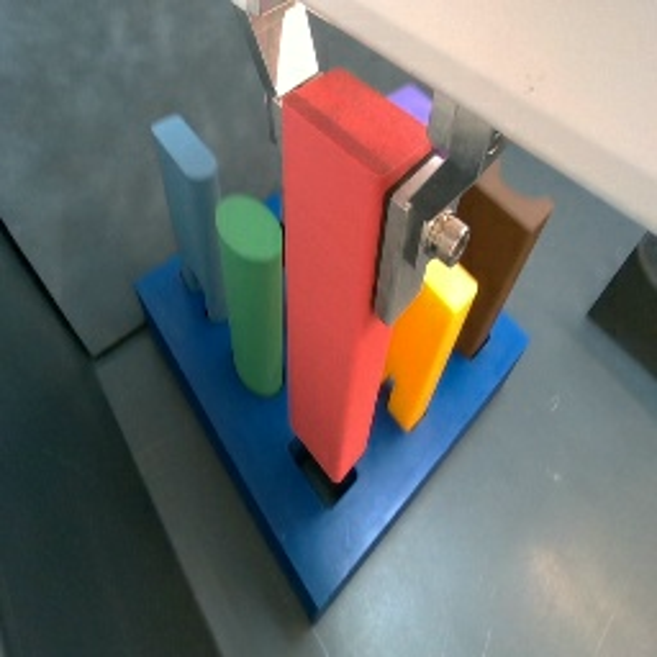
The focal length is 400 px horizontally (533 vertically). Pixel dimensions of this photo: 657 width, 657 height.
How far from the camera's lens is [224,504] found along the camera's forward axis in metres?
0.295

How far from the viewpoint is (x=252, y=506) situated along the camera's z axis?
26.8cm

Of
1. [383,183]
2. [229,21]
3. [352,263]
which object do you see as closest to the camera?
[383,183]

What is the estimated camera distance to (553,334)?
15.51 inches

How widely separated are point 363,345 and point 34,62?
314 millimetres

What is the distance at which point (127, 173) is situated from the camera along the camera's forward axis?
1.109ft

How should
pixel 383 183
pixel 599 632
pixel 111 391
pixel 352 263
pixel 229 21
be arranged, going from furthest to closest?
pixel 229 21 > pixel 111 391 > pixel 599 632 > pixel 352 263 > pixel 383 183

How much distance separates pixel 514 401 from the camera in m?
0.356

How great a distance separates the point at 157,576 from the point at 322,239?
0.650 feet

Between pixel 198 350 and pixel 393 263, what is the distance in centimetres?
20.9

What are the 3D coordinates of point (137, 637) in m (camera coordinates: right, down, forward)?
(-0.088, 0.110, 0.190)

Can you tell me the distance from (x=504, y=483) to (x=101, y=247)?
1.178 feet

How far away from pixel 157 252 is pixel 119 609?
23.2 cm

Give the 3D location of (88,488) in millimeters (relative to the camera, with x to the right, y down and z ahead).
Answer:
(-131, 67, 225)

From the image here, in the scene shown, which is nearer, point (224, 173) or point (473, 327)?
point (473, 327)

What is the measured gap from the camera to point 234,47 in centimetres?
37.9

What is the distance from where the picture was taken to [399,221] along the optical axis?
4.31 inches

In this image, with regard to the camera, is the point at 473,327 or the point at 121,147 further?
the point at 121,147

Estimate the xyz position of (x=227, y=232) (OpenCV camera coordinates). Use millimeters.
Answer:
(-49, -39, 209)

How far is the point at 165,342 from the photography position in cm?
29.7

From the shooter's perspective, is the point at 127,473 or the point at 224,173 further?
the point at 224,173

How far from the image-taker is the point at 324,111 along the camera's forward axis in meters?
0.118

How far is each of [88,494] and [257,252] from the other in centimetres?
14.0
